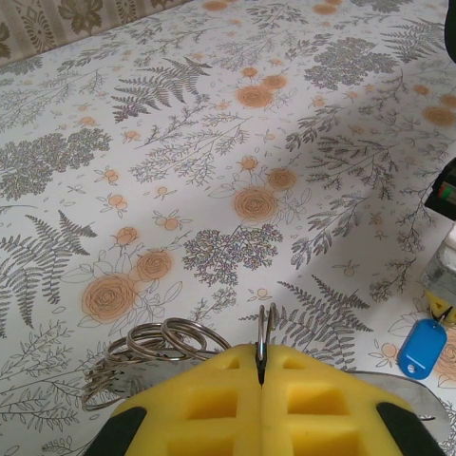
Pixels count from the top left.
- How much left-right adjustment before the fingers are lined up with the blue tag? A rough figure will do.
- 12 centimetres to the right
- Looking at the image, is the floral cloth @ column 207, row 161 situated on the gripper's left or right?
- left
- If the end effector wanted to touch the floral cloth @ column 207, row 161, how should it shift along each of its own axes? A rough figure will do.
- 5 centimetres to the left; 3 centimetres down; 30 centimetres forward
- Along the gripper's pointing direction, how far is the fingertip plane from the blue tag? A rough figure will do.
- 13 centimetres
